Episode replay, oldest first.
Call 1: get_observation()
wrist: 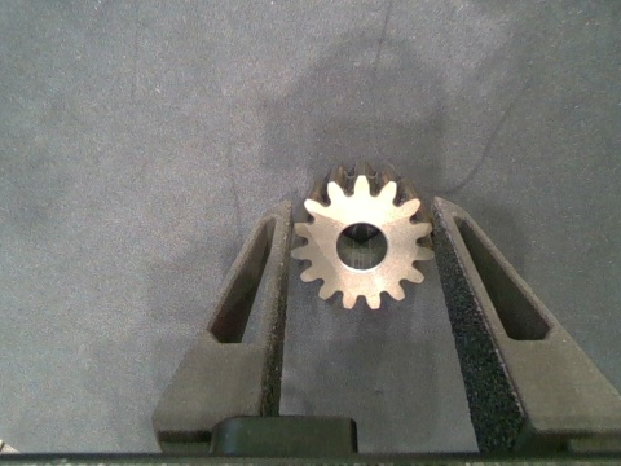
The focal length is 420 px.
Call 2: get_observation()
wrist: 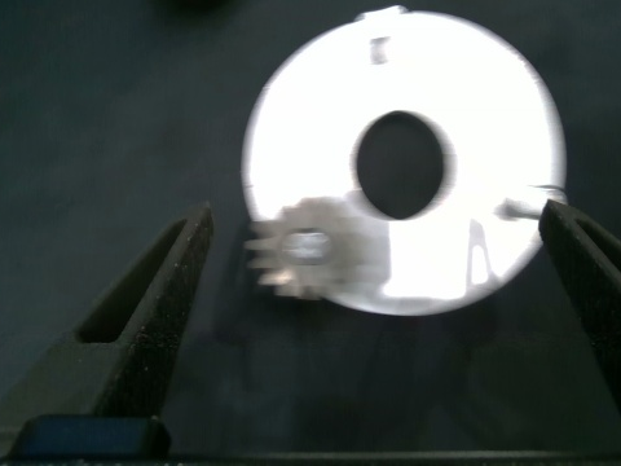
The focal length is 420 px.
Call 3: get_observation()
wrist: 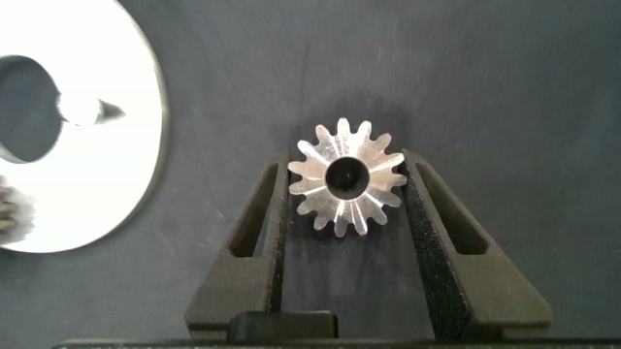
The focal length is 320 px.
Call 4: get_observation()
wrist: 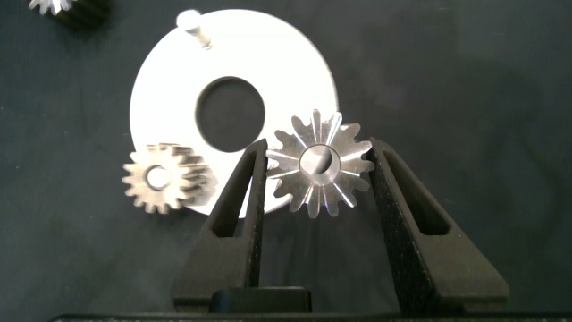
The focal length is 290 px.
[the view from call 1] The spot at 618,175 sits 13.1 centimeters from the camera.
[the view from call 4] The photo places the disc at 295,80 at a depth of 19.1 centimeters.
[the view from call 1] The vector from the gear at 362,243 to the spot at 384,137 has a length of 3.6 centimeters.
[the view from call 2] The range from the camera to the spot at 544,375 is 19.2 centimeters.
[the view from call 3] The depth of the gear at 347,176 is 12.1 centimeters.
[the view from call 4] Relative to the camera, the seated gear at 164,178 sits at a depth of 17.2 centimeters.
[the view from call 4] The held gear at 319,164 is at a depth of 11.4 centimeters.
